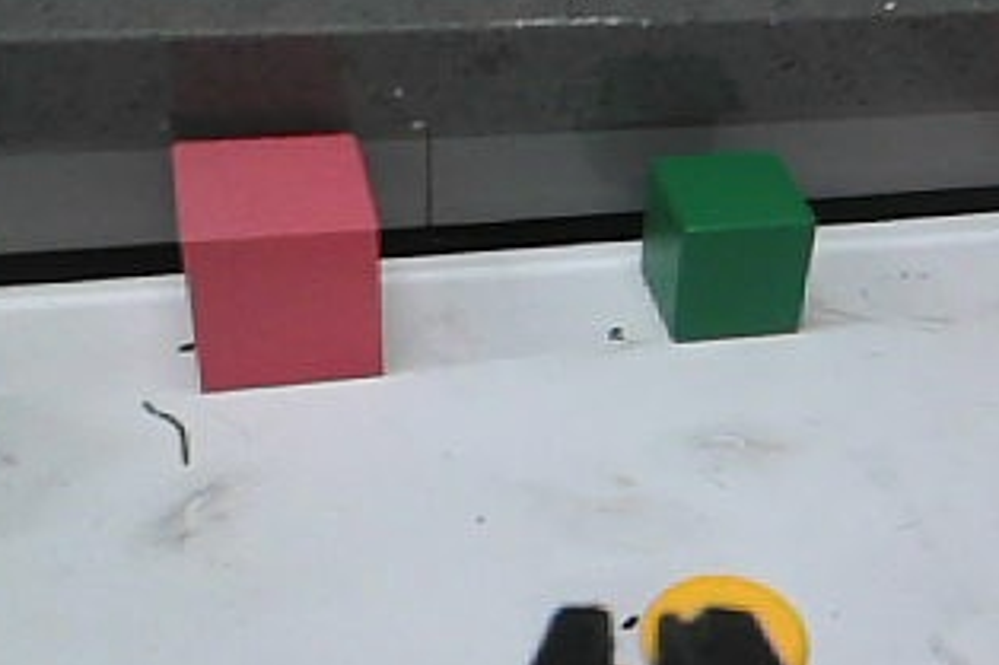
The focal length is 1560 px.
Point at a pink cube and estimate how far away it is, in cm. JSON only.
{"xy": [275, 211], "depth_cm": 49.0}
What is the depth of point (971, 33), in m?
0.582
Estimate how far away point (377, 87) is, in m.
0.534
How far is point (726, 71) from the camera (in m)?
0.565
